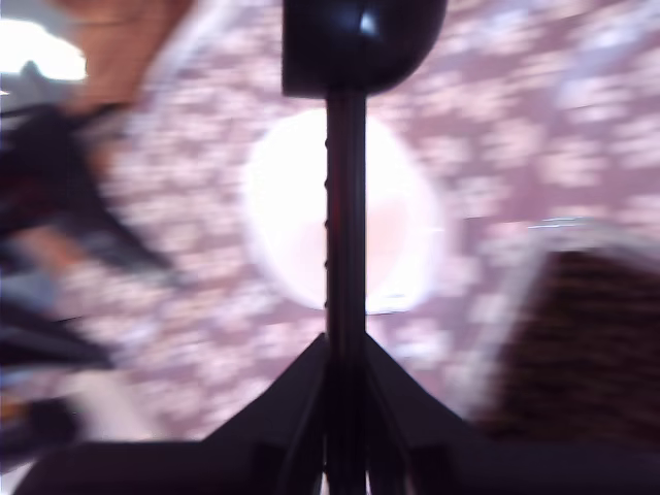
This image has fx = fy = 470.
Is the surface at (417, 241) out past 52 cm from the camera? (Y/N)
N
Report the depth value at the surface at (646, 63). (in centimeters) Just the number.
28.6
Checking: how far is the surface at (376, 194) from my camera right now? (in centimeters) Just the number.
31.0
